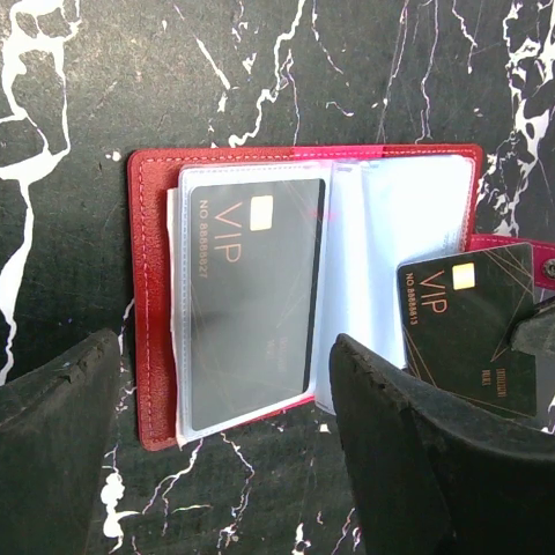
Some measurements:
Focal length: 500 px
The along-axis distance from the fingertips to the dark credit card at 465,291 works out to 4.9 cm.
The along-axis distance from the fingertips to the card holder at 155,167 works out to 3.8 cm.
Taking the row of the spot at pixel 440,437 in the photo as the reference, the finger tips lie above it.
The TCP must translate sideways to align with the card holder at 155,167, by 2.0 cm left.
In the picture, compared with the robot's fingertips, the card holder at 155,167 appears higher.
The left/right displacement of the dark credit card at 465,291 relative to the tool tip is 10.1 cm right.
